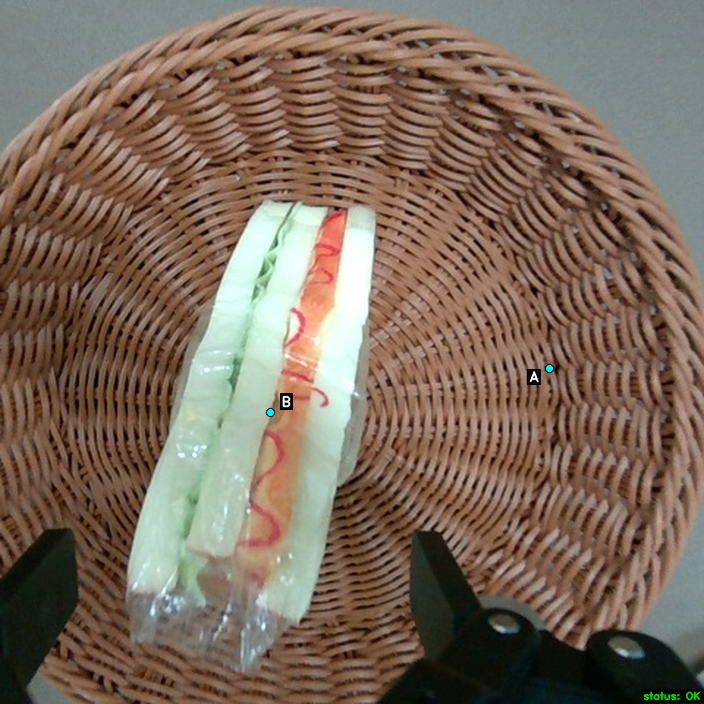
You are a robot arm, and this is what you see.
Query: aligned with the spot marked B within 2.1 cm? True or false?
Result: false
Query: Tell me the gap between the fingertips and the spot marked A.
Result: about 15.7 cm
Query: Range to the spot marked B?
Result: about 15.9 cm
